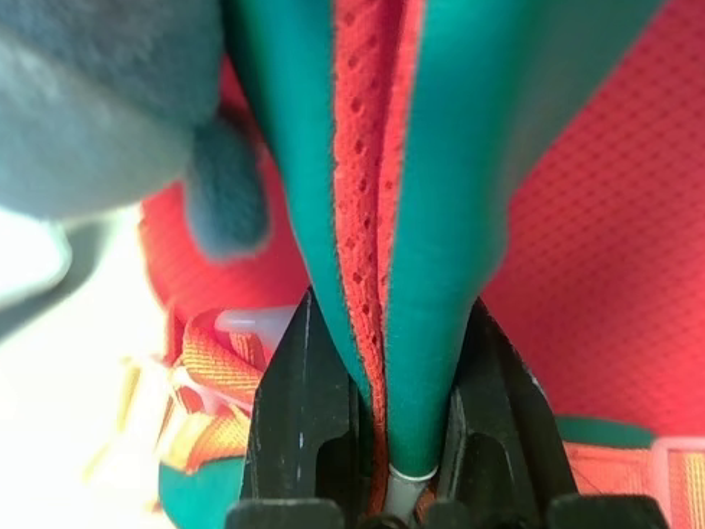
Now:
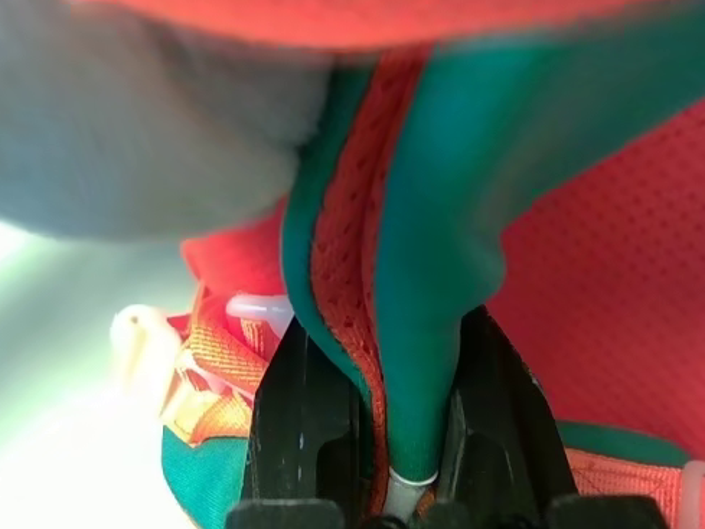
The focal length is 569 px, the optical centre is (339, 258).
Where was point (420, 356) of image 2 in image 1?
moved
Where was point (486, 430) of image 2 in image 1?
on the gripper
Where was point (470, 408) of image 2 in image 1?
on the gripper
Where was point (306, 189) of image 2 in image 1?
moved
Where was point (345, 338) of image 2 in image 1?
moved
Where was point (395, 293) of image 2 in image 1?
moved
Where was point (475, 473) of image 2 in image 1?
on the gripper
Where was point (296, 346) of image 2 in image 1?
on the gripper
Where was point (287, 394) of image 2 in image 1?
on the gripper
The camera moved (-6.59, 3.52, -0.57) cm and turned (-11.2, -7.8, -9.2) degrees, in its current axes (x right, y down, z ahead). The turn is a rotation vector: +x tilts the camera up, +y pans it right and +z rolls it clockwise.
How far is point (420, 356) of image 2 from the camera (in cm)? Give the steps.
Match in image 1: it moved, so can't triangulate
Depth ≈ 8.0 cm
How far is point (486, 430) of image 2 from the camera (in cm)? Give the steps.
Match in image 1: it moves with the camera, so can't triangulate
Depth ≈ 7.7 cm
